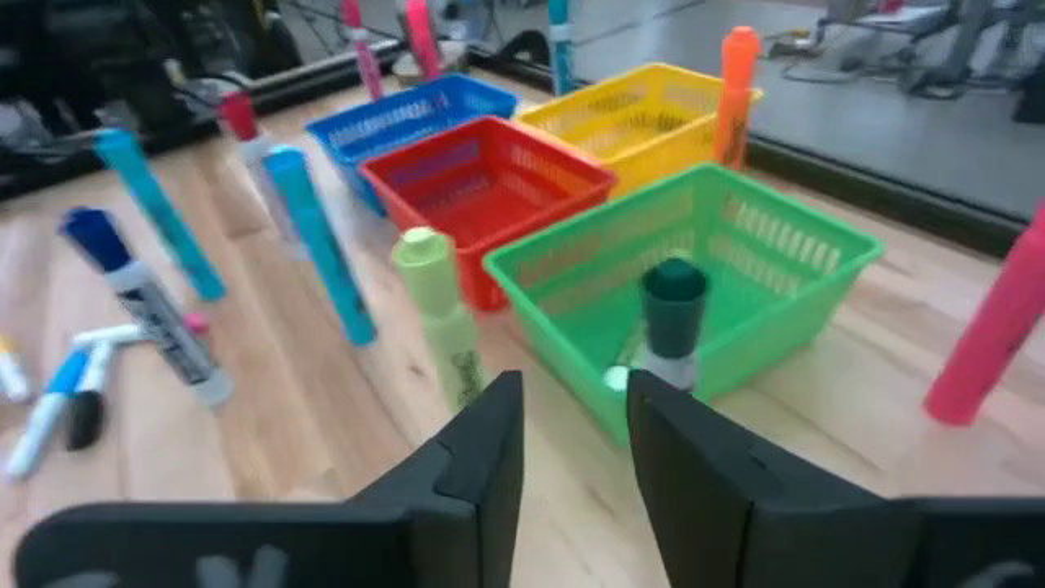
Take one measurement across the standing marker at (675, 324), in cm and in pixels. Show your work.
Actual span ≈ 1.4 cm
Endpoints: (647, 324), (701, 324)
Apparent span = 701 − 647 = 54 px
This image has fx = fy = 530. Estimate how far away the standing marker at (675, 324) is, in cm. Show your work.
Distance from the camera = focal length × actual span ÷ apparent span = 530 × 1.4 ÷ 54 = 13.7 cm
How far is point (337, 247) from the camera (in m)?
0.276
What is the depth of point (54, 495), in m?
0.257
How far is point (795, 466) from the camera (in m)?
0.066
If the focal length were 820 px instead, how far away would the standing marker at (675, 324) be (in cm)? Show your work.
Distance from the camera = focal length × actual span ÷ apparent span = 820 × 1.4 ÷ 54 = 21.3 cm
